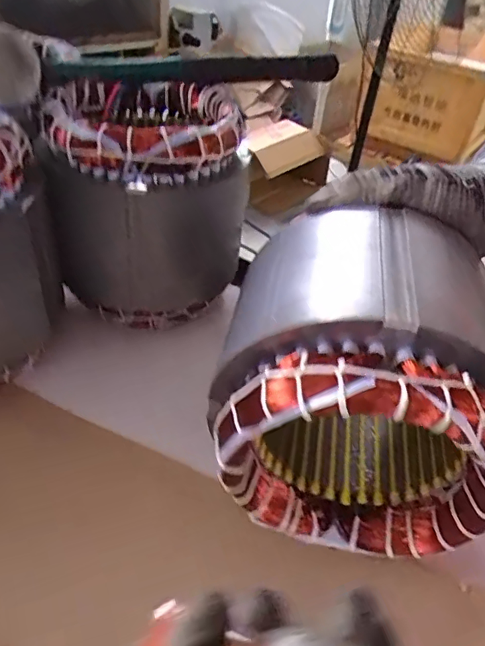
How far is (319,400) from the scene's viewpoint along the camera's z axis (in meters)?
0.202

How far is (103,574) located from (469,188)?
1.054ft

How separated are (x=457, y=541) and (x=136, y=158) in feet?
0.926

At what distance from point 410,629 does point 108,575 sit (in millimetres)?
181

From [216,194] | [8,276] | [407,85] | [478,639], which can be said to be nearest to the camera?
[478,639]

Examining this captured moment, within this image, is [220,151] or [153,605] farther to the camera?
[220,151]

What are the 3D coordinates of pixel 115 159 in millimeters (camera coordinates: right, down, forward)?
(-81, -104, 318)

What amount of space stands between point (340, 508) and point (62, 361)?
0.717 ft

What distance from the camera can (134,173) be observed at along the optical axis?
0.326m

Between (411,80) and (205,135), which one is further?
(411,80)

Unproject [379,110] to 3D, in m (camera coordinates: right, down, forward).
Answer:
(0.689, -1.073, 2.522)

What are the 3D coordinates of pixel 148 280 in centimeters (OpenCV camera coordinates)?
(-8.0, -3.6, 42.6)

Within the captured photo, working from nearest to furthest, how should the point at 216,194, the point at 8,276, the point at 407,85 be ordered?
the point at 8,276 → the point at 216,194 → the point at 407,85

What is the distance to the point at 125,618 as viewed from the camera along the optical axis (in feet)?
0.977

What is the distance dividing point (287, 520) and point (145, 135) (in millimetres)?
244

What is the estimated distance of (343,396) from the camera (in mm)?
197

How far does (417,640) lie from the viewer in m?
0.256

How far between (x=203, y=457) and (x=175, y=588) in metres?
0.080

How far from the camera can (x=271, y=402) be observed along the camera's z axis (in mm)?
212

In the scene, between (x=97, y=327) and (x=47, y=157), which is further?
(x=97, y=327)

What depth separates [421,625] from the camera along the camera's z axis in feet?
0.857

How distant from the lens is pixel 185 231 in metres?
0.397

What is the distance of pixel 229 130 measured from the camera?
0.352m
